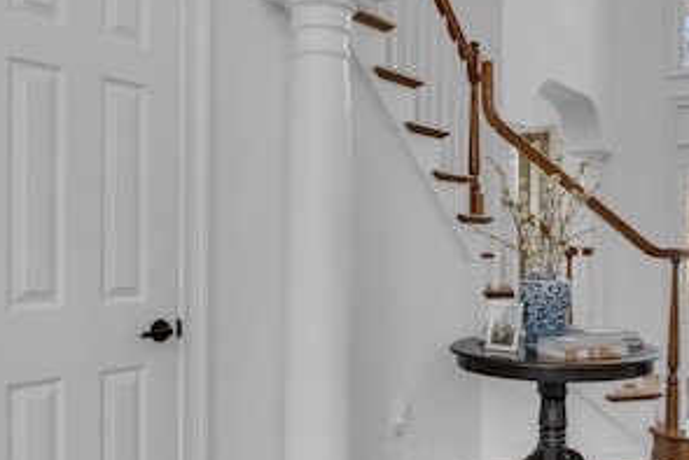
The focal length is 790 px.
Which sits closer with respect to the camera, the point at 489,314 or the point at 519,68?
the point at 489,314

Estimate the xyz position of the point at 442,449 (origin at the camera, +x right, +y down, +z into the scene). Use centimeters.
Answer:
(46, 103, 364)

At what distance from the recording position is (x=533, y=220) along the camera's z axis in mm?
3371

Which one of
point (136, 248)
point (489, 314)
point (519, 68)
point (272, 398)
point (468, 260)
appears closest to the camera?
point (136, 248)

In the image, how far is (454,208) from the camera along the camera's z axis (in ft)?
12.1

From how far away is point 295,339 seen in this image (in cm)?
263

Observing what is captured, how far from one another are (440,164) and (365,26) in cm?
76

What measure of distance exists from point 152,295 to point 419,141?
4.93 ft

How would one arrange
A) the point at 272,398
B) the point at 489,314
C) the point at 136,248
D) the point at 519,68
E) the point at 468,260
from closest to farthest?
1. the point at 136,248
2. the point at 272,398
3. the point at 489,314
4. the point at 468,260
5. the point at 519,68

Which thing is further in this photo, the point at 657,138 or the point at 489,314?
the point at 657,138

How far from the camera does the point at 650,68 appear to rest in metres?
7.20

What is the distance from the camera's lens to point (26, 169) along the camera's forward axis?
206cm

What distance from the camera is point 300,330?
2.62 meters

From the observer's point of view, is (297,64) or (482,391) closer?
(297,64)

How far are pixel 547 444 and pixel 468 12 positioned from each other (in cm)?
226

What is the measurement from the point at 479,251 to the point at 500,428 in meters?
0.92

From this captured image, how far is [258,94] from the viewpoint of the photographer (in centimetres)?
267

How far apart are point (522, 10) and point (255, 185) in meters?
3.90

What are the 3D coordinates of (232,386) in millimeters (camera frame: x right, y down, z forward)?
(-354, 508, 2589)

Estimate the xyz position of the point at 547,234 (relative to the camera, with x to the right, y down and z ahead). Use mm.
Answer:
(852, 21, 3246)

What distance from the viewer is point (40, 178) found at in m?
2.09

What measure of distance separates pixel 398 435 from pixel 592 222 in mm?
3554

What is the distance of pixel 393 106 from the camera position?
327 centimetres
